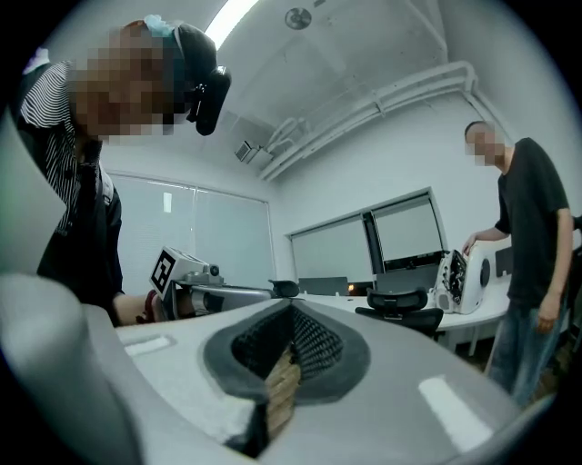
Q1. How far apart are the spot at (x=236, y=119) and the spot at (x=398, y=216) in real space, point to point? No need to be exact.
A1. Roughly 9 feet

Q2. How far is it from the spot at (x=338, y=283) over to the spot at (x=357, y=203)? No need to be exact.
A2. Roughly 3 feet

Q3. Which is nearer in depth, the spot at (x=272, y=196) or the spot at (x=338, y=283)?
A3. The spot at (x=338, y=283)

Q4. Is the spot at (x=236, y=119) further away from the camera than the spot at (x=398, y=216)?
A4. Yes

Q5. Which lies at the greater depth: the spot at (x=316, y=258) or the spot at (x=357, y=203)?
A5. The spot at (x=316, y=258)

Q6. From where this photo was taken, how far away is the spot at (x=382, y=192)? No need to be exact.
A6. Roughly 5 feet

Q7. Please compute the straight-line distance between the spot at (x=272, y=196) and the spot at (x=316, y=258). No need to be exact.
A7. Roughly 4 feet

